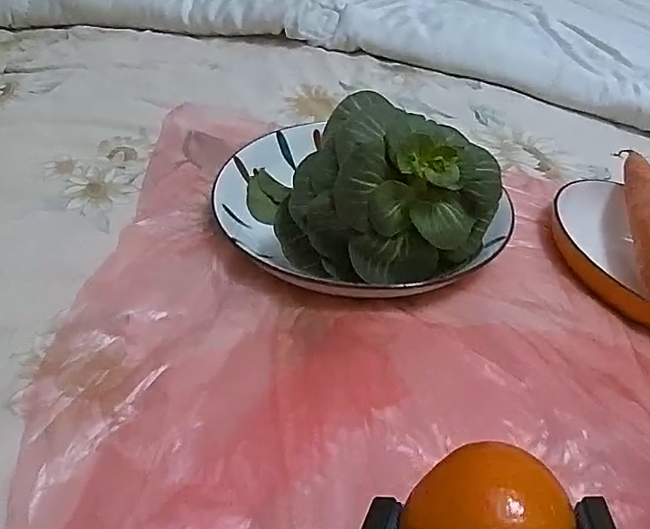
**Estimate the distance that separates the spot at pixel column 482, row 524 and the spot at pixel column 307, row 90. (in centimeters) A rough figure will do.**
50

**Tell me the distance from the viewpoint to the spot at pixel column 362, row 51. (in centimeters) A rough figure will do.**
63

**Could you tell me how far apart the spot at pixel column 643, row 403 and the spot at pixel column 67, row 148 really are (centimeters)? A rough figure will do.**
45

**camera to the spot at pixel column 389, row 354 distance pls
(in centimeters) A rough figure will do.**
27

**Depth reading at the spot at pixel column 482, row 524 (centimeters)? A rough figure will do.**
9

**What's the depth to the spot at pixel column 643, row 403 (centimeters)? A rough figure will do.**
25

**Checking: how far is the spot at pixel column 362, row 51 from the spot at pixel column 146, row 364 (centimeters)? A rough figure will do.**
50

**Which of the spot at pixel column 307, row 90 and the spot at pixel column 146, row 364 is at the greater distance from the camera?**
spot at pixel column 307, row 90

